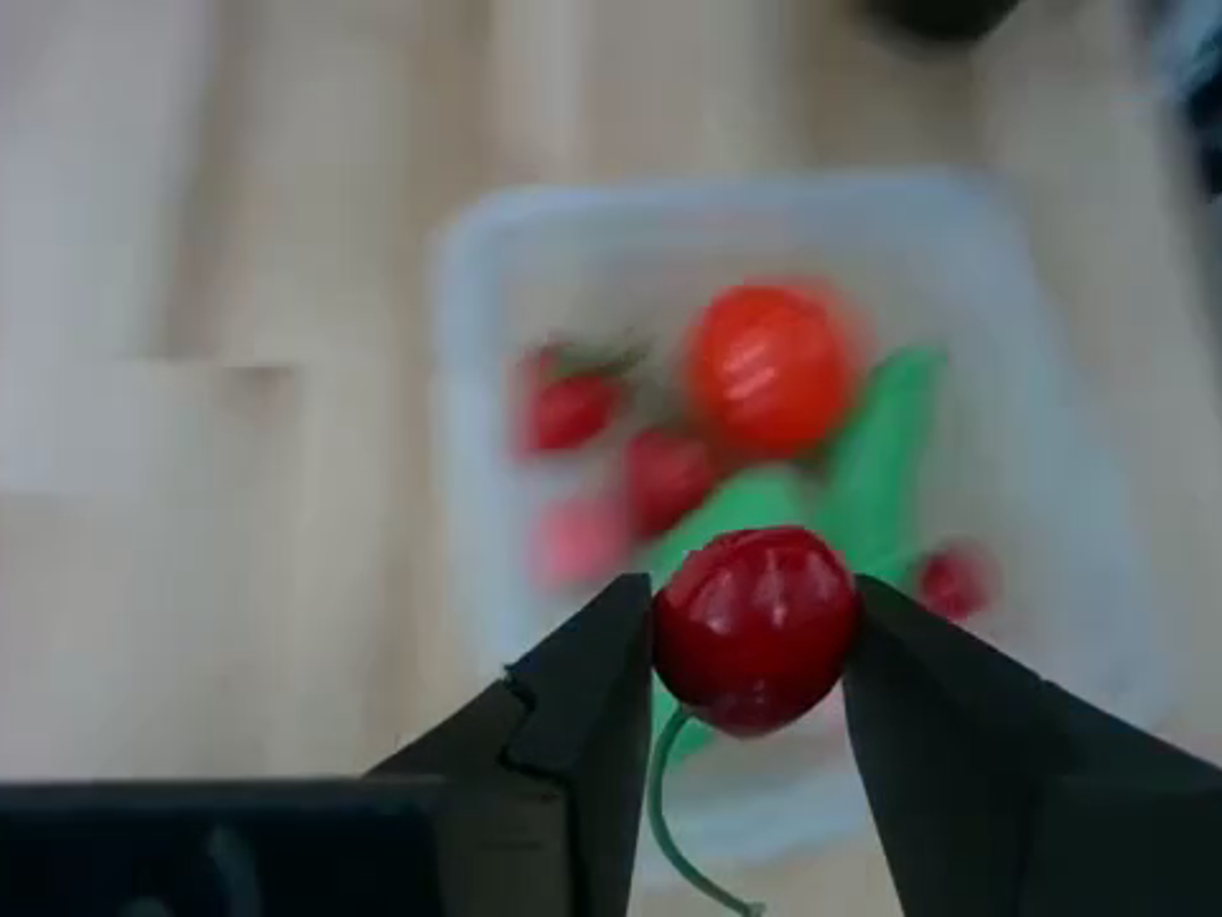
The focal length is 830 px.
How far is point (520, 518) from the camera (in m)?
0.277
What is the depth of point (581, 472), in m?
0.284
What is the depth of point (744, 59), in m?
0.382
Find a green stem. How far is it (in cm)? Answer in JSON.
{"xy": [693, 874], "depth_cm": 25.2}
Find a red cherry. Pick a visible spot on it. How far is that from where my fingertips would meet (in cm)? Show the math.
Where the fingertips would meet: pixel (745, 611), depth: about 11.0 cm
Red cherry: pixel (754, 607), depth: about 10.0 cm
Ahead = object depth - fingertip depth = 10.0 - 11.0 = -1.0 cm
Right of the fingertips: about 0.0 cm
Down from the fingertips: about -0.2 cm
Distance = sqrt(ahead^2 + right^2 + down^2) = sqrt((-1.0)^2 + 0.0^2 + (-0.2)^2) = 1.0 cm
